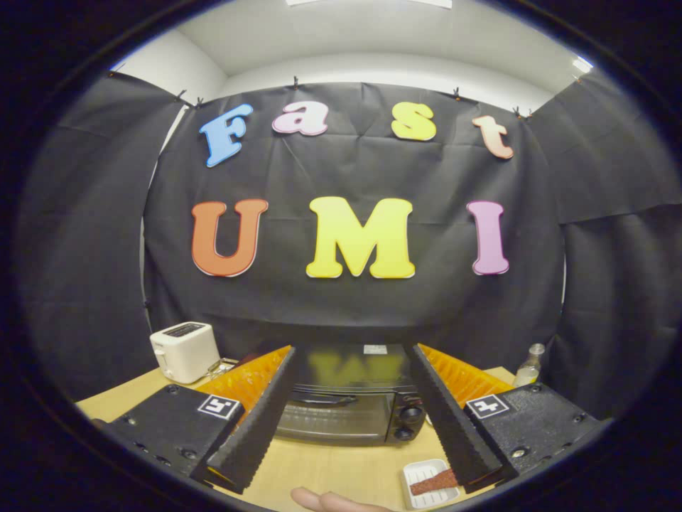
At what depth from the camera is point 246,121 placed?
2.624 ft

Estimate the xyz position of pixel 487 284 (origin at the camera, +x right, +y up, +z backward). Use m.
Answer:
(0.510, -0.112, -0.674)

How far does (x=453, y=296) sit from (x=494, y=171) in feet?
2.00

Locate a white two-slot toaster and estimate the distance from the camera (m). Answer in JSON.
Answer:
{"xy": [182, 350], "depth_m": 0.436}

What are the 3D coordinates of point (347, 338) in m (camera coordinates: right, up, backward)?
(0.016, -0.299, -0.686)

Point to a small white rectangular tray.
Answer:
[417,472]

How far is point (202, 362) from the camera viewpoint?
0.50m

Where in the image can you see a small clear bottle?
(531, 366)

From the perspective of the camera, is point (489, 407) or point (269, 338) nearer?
point (489, 407)

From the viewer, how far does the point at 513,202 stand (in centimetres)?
68.2

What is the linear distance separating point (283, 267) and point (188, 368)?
0.48 metres

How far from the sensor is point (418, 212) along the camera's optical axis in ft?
2.44

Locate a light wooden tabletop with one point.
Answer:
(335, 469)

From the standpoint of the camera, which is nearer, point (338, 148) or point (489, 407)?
point (489, 407)

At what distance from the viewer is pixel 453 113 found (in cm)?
76.7

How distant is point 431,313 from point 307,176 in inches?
27.19

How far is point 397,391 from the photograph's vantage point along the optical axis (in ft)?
0.90

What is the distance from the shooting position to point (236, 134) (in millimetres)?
788

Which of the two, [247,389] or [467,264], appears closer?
[247,389]

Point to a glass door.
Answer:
(335, 416)

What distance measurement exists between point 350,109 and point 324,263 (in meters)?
0.76

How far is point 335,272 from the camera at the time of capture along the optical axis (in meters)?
0.73
